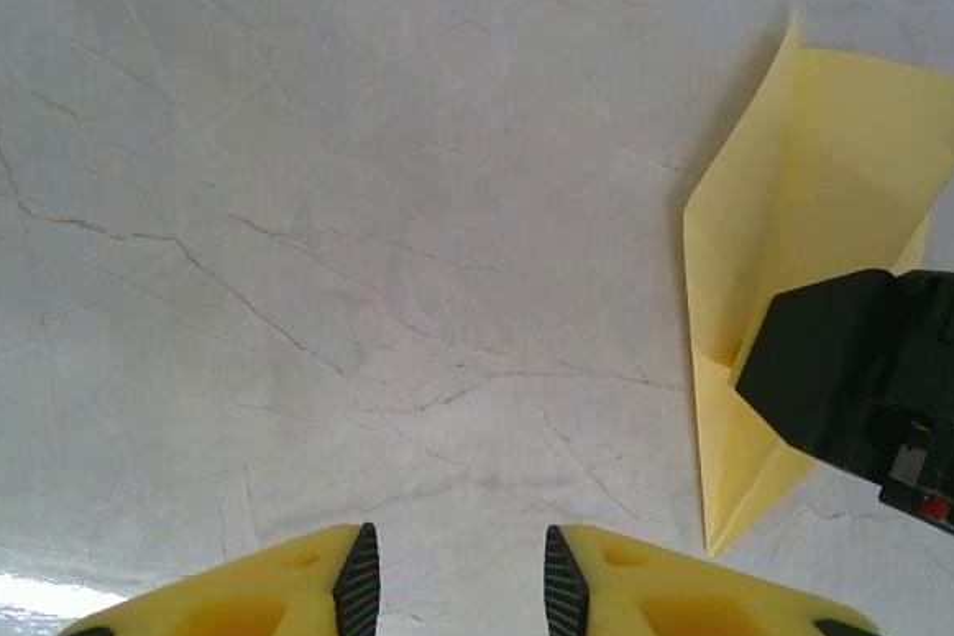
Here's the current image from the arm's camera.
Straight-line distance, gripper fingertips to the paper near x=810, y=183, in mm?
239 mm.
